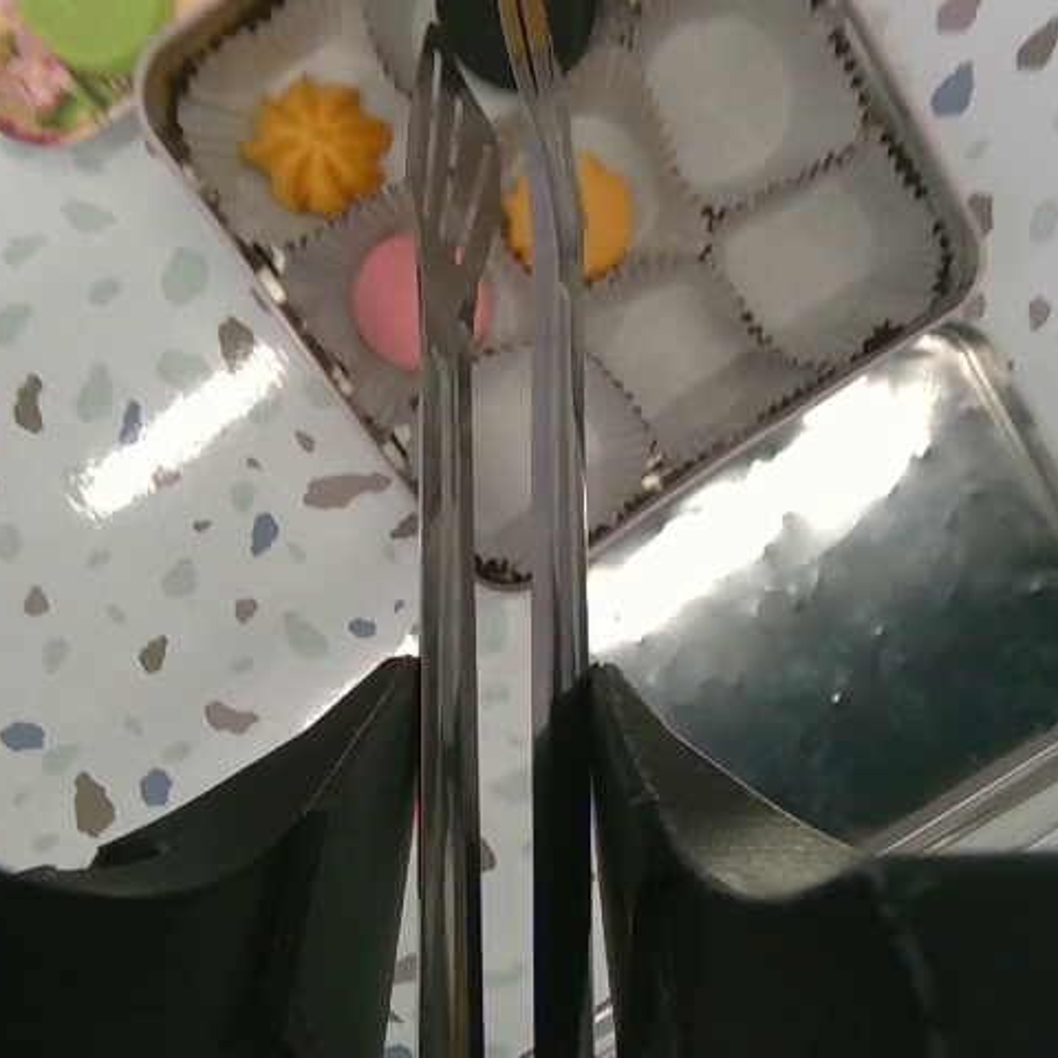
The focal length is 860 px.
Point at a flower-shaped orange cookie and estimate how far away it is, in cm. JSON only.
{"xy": [318, 144], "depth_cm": 26.2}
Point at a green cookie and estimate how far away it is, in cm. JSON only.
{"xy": [78, 42], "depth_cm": 26.0}
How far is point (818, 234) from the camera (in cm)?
29.1
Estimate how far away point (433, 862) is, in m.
0.12
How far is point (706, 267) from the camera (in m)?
0.27
